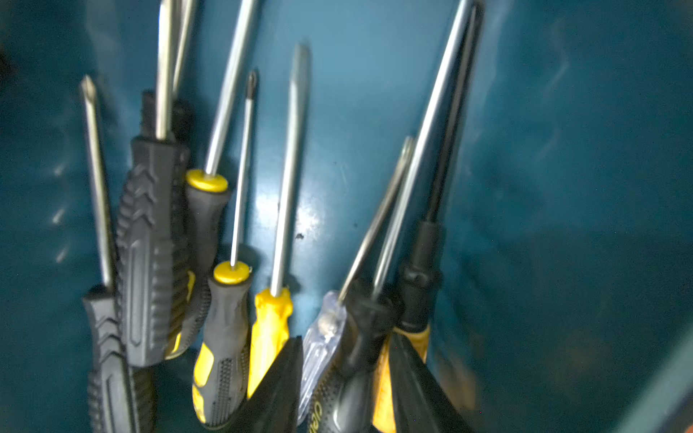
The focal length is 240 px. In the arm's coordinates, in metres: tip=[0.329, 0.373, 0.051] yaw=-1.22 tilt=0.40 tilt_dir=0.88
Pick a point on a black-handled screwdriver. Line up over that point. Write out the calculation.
Black-handled screwdriver: at (356, 360)
Going straight down, the gripper lands at: (347, 341)
Error right in the picture ≈ 0.005 m
Error up in the picture ≈ -0.007 m
Picture right, in the arm's axes = (cos(yaw), sin(yaw)) = (cos(-1.22), sin(-1.22)) = (0.344, -0.939)
Picture up, in the arm's axes = (-sin(yaw), cos(yaw)) = (0.939, 0.344)
Move = error right · picture right + error up · picture up = 0.005 · (0.344, -0.939) + (-0.007) · (0.939, 0.344) = (-0.005, -0.007) m
Target = tip + move = (0.329, 0.373) + (-0.005, -0.007) = (0.324, 0.366) m
Length of the move = √((-0.005)² + (-0.007)²) = 0.009 m
Lined up already (within 0.02 m)? 0.009 < 0.02, so yes
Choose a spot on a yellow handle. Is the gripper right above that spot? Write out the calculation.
Yellow handle: at (270, 329)
Going straight down, the gripper lands at: (347, 341)
Error right in the picture ≈ -0.037 m
Error up in the picture ≈ -0.003 m
Picture right, in the arm's axes = (cos(yaw), sin(yaw)) = (cos(-1.22), sin(-1.22)) = (0.344, -0.939)
Picture up, in the arm's axes = (-sin(yaw), cos(yaw)) = (0.939, 0.344)
Move = error right · picture right + error up · picture up = -0.037 · (0.344, -0.939) + (-0.003) · (0.939, 0.344) = (-0.016, 0.034) m
Target = tip + move = (0.329, 0.373) + (-0.016, 0.034) = (0.313, 0.407) m
Length of the move = √((-0.016)² + 0.034²) = 0.038 m
Lined up (within 0.02 m)? 0.038 ≥ 0.02, so no
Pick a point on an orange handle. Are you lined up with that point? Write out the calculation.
Orange handle: at (381, 393)
Going straight down, the gripper lands at: (347, 341)
Error right in the picture ≈ 0.015 m
Error up in the picture ≈ -0.024 m
Picture right, in the arm's axes = (cos(yaw), sin(yaw)) = (cos(-1.22), sin(-1.22)) = (0.344, -0.939)
Picture up, in the arm's axes = (-sin(yaw), cos(yaw)) = (0.939, 0.344)
Move = error right · picture right + error up · picture up = 0.015 · (0.344, -0.939) + (-0.024) · (0.939, 0.344) = (-0.017, -0.022) m
Target = tip + move = (0.329, 0.373) + (-0.017, -0.022) = (0.312, 0.351) m
Length of the move = √((-0.017)² + (-0.022)²) = 0.028 m
Lined up (within 0.02 m)? 0.028 ≥ 0.02, so no
